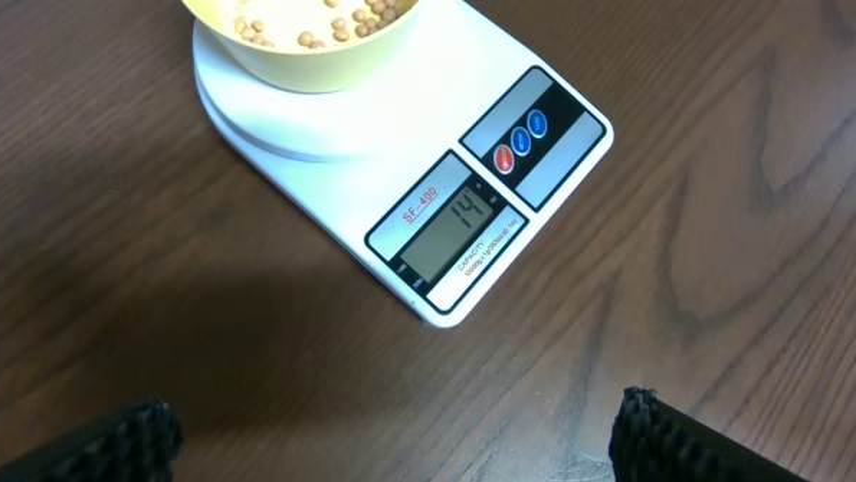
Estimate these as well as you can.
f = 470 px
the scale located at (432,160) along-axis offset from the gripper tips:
166 millimetres
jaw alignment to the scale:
17 millimetres to the right; 13 millimetres up
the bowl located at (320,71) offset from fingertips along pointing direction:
153 millimetres
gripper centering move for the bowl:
35 millimetres to the left; 56 millimetres up
